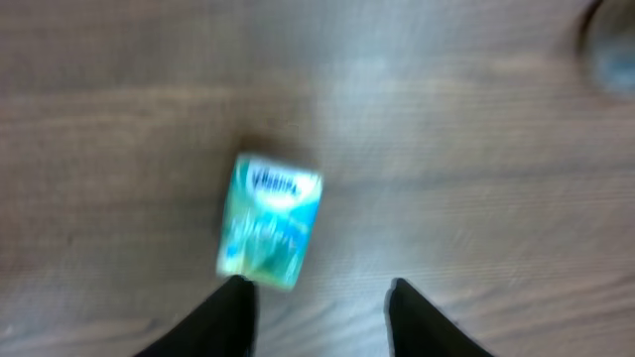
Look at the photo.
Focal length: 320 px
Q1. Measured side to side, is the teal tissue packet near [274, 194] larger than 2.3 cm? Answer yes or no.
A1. Yes.

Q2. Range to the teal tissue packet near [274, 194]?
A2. Maybe 7.4 in.

